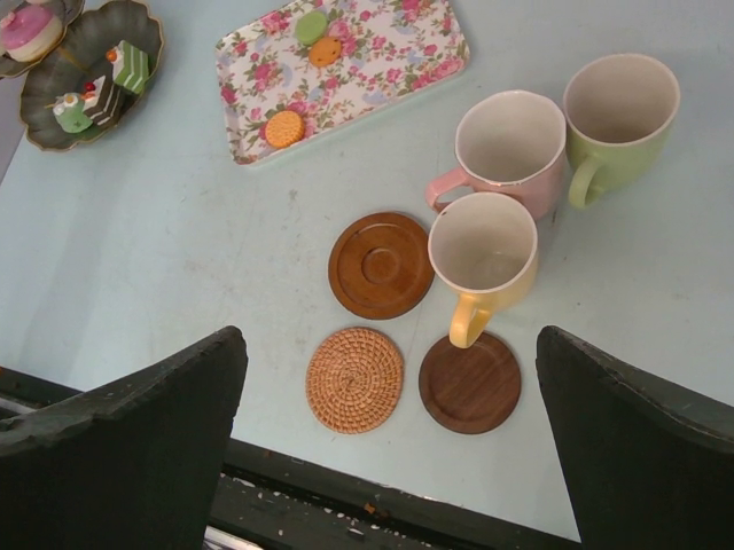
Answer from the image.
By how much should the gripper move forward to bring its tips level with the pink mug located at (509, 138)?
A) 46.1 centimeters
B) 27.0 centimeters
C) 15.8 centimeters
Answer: B) 27.0 centimeters
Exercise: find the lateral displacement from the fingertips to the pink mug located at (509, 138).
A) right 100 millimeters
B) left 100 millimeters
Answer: A) right 100 millimeters
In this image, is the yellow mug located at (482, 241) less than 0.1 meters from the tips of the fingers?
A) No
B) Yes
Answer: A) No
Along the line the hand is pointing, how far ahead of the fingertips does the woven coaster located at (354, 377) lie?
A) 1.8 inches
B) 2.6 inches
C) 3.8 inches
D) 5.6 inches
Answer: D) 5.6 inches
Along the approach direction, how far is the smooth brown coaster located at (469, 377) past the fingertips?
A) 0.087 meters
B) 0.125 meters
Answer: B) 0.125 meters
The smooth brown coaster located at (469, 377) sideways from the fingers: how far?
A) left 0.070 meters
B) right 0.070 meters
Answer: B) right 0.070 meters
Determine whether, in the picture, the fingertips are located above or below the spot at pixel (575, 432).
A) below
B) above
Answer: B) above
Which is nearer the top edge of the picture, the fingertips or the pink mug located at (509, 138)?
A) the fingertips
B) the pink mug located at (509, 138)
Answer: B) the pink mug located at (509, 138)
